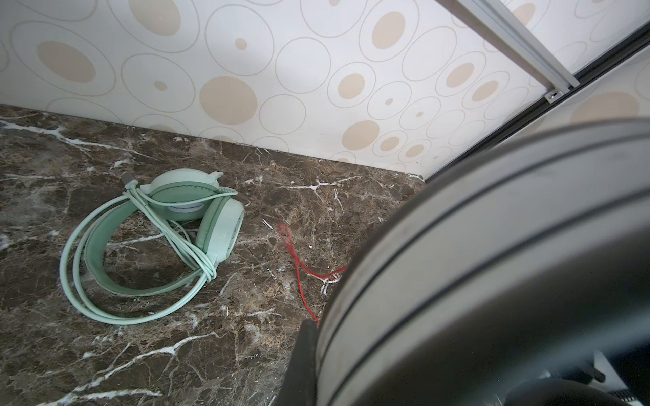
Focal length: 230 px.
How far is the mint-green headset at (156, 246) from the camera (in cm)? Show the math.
Physical span ≈ 17.6 cm
Endpoints: (106, 202), (202, 286)
Apparent span = √((202 - 106)² + (286 - 202)²) = 128 px
Depth = focal length × physical span / apparent span = 230 × 17.6 / 128 = 31.6 cm
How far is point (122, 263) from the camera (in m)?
0.34
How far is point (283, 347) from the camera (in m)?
0.39
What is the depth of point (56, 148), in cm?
36.0
